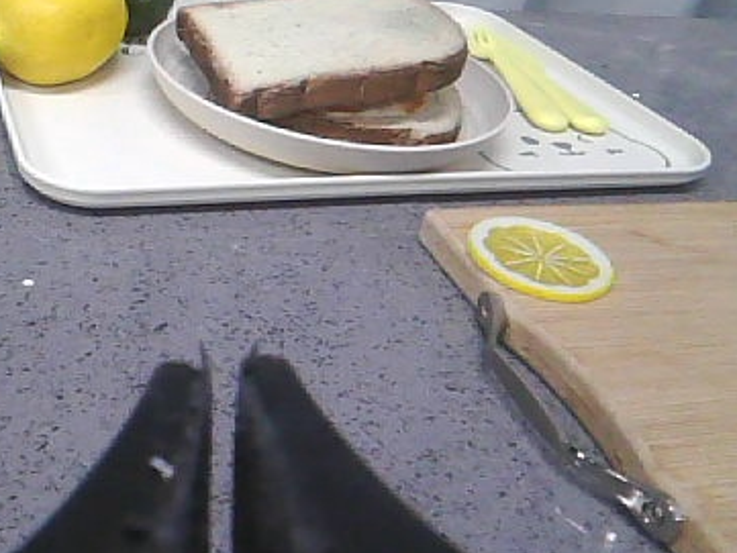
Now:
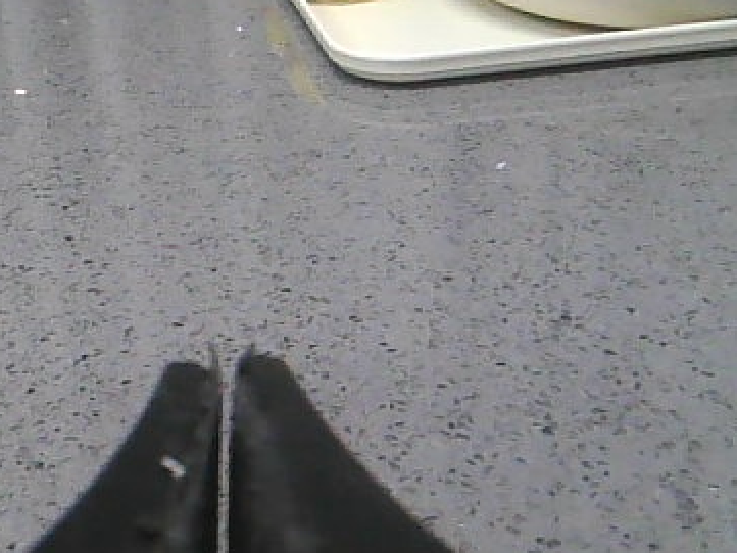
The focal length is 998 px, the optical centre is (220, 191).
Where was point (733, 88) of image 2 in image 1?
[373, 247]
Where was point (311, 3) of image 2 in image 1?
[12, 93]
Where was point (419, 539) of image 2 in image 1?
on the gripper
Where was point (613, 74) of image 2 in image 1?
[278, 217]
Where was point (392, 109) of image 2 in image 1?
[73, 243]
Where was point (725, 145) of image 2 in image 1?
[355, 319]
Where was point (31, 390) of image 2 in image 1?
out of view
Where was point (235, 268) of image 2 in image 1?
out of view
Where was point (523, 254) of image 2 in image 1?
hidden
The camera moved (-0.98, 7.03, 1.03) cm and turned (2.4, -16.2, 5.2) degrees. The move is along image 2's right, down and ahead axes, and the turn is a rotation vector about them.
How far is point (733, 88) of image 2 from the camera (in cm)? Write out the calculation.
Match in image 1: (373, 247)
Lens distortion: small
Without the rotation = (373, 247) rotated by (-2.4, 16.2, -5.2) degrees = (691, 267)
Shift in y = 267 - 88 = 179 px
Pixels from centre = 267 - 191 = 76 px
Depth = (focal length * move down - pixels from centre * move ahead) / shift = (998 * 7.03 - 76 * 1.03) / 179 = (7015.94 - 78.28) / 179 = 6937.66 / 179 = 38.8 cm
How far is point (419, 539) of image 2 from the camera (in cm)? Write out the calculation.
Match in image 1: it moves with the camera, so can't triangulate
Estimated depth ~ 7.7 cm
